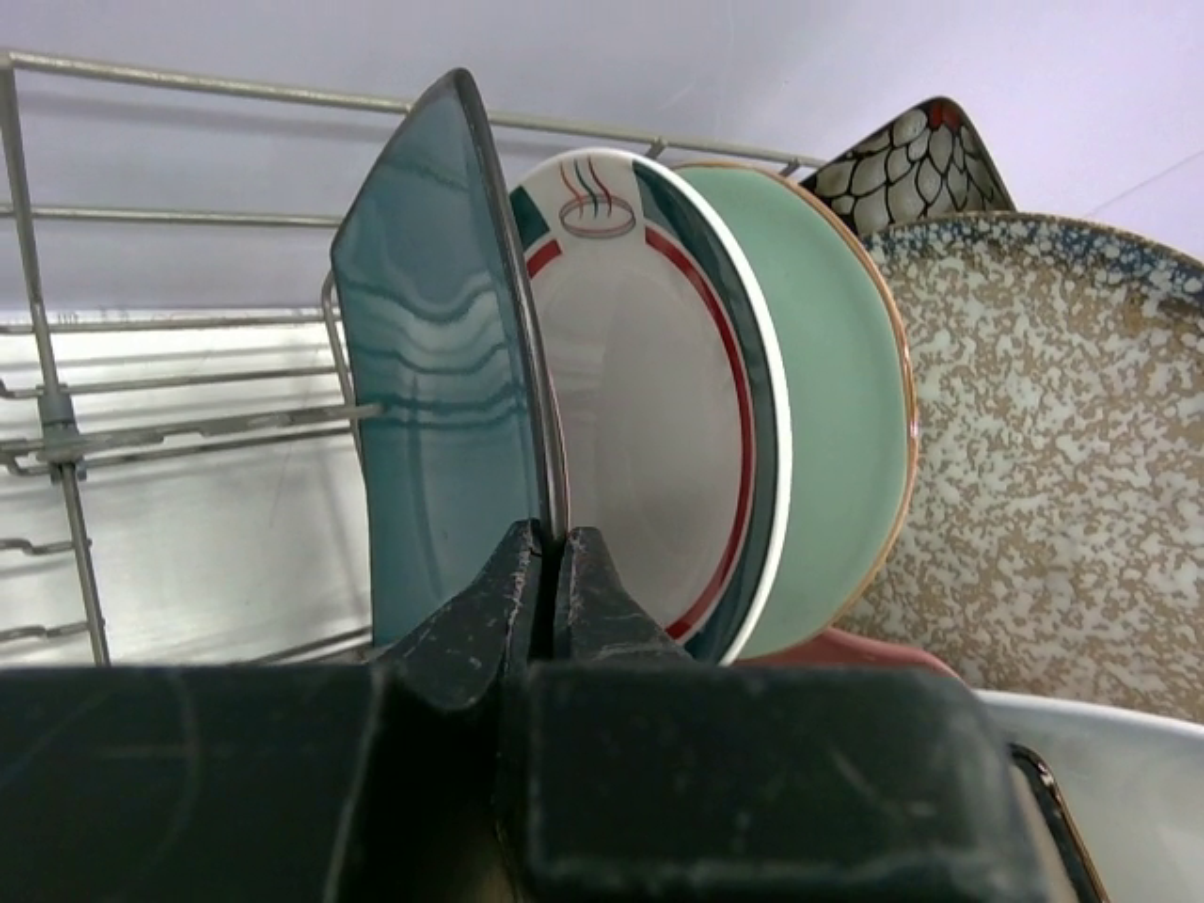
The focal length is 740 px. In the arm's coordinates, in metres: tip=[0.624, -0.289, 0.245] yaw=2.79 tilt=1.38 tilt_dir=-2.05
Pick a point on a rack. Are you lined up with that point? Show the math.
Rack: pixel (61, 456)
Going straight down, the gripper lands at: (313, 680)
Offset right in the picture ≈ -0.105 m
Offset up in the picture ≈ 0.063 m
Picture right, in the arm's axes = (cos(yaw), sin(yaw)) = (cos(2.79), sin(2.79)) = (-0.939, 0.344)
Picture up, in the arm's axes = (-sin(yaw), cos(yaw)) = (-0.344, -0.939)
Move = offset right · picture right + offset up · picture up = -0.105 · (-0.939, 0.344) + 0.063 · (-0.344, -0.939) = (0.077, -0.095) m
New position = tip + move = (0.624, -0.289) + (0.077, -0.095) = (0.701, -0.384) m
Distance to move = √(0.077² + (-0.095)²) = 0.122 m
Lined up (within 0.02 m)? 0.122 ≥ 0.02, so no
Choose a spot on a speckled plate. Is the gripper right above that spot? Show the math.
Speckled plate: pixel (1043, 569)
Going straight down, the gripper lands at: (313, 680)
Offset right in the picture ≈ 0.202 m
Offset up in the picture ≈ 0.030 m
Picture right, in the arm's axes = (cos(yaw), sin(yaw)) = (cos(2.79), sin(2.79)) = (-0.939, 0.344)
Picture up, in the arm's axes = (-sin(yaw), cos(yaw)) = (-0.344, -0.939)
Move = offset right · picture right + offset up · picture up = 0.202 · (-0.939, 0.344) + 0.030 · (-0.344, -0.939) = (-0.200, 0.041) m
New position = tip + move = (0.624, -0.289) + (-0.200, 0.041) = (0.424, -0.248) m
Distance to move = √((-0.200)² + 0.041²) = 0.204 m
Lined up (within 0.02 m)? 0.204 ≥ 0.02, so no
